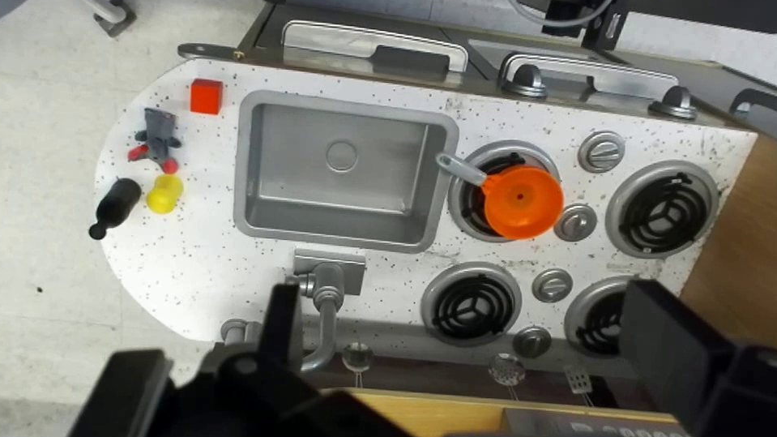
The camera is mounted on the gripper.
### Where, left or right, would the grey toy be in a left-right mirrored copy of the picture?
right

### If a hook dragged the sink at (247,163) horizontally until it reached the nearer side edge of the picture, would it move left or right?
left

